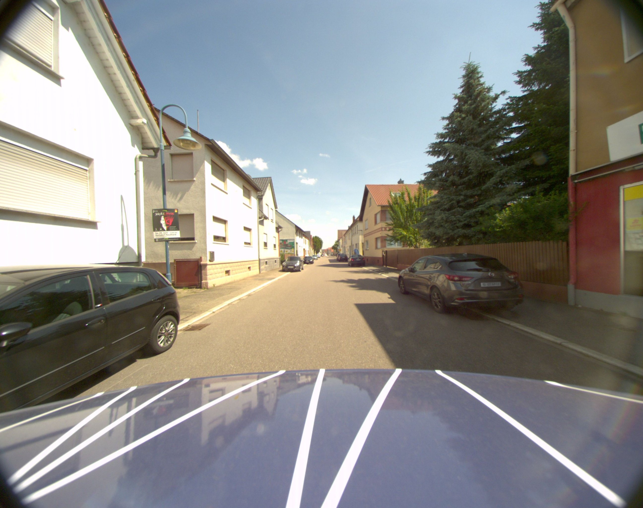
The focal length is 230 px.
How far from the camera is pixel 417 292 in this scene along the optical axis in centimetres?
689

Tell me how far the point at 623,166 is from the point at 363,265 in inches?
875

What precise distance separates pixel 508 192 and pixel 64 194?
13071mm

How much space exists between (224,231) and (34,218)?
839 cm

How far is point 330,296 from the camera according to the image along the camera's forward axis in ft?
28.8

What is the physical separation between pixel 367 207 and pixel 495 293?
27180mm

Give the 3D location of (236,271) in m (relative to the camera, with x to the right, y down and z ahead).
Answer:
(-5.27, 0.93, 13.82)

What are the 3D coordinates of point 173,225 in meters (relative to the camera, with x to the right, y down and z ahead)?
(-3.79, -0.80, 5.75)

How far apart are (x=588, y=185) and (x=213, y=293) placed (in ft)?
40.7

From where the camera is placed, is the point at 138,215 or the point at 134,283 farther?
the point at 138,215

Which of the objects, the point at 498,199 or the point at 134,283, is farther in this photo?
the point at 498,199

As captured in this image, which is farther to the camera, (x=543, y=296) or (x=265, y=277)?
(x=265, y=277)

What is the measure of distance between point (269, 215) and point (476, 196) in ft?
56.7

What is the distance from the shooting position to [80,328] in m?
2.55

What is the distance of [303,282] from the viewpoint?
13484 mm

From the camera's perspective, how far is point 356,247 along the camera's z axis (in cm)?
4275

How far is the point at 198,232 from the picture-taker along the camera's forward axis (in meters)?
10.4

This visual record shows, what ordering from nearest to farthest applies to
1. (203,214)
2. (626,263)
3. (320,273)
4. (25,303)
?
(25,303) → (626,263) → (203,214) → (320,273)

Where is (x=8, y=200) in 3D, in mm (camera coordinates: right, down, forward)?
(-5597, -992, 4023)

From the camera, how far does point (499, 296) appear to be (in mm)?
4841

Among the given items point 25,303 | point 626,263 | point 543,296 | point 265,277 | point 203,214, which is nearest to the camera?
point 25,303

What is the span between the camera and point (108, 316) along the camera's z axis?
2.90m

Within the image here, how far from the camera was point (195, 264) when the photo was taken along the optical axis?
1035 cm
